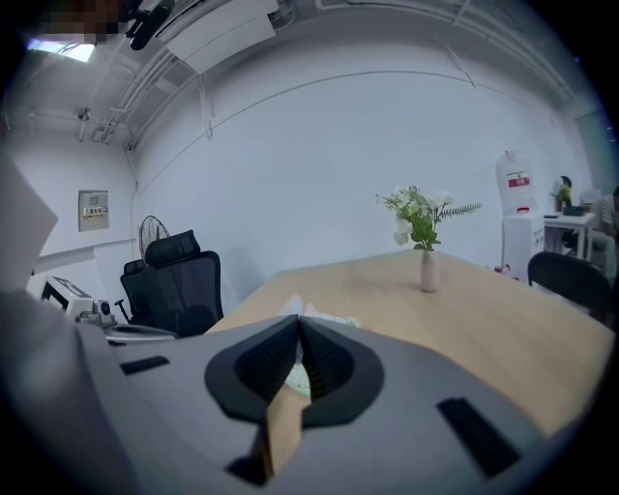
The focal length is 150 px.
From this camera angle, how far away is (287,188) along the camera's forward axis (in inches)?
36.28

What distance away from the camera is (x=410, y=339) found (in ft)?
0.732

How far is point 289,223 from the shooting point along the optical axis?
0.955 meters

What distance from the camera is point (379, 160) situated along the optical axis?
0.765 metres

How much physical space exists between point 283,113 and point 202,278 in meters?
1.236

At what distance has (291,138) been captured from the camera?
0.865m

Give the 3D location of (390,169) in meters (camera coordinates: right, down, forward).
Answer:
(0.531, -0.470, 0.759)

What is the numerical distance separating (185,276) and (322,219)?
881 mm

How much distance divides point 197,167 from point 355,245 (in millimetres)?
1500

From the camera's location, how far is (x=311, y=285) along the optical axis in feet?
2.083

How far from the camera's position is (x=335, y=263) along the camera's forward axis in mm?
897

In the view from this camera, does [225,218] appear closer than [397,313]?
No

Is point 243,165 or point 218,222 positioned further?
point 218,222

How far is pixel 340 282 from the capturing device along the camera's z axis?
59.4cm

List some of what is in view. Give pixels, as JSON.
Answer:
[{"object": "wipe", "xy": [293, 306]}]

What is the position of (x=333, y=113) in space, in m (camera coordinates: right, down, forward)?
(0.200, -0.898, 0.776)

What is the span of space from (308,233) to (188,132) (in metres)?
1.680
